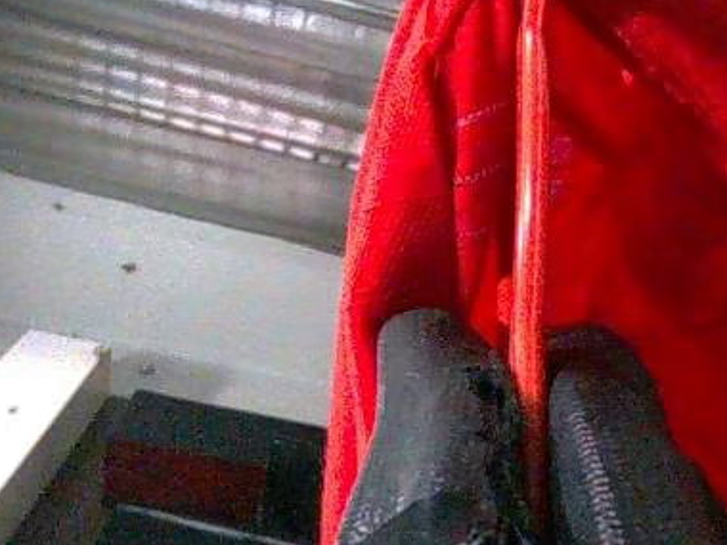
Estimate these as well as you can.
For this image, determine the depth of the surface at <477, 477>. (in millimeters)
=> approx. 63 mm
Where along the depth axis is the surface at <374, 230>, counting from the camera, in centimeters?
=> approx. 11.2 cm
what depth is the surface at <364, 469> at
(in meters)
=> approx. 0.067 m
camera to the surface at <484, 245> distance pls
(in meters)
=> approx. 0.107 m
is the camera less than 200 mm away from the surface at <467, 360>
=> yes
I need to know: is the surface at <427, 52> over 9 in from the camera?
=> no
